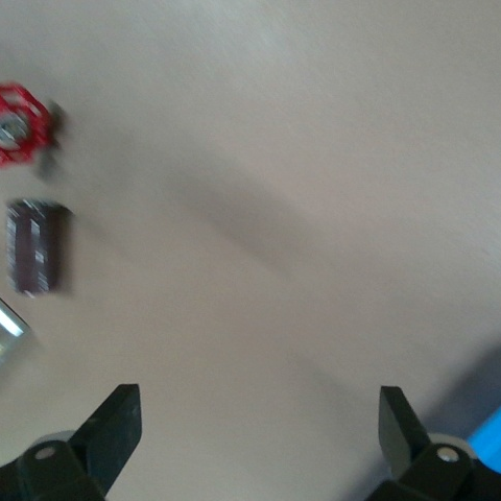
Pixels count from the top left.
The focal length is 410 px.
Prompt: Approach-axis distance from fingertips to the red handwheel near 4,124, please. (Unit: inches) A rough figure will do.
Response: 3 inches

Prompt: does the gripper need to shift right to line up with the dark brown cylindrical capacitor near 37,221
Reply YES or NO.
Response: NO

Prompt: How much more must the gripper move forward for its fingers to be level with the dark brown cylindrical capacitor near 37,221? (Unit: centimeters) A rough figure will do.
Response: 11 centimeters

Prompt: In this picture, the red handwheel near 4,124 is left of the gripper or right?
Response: left

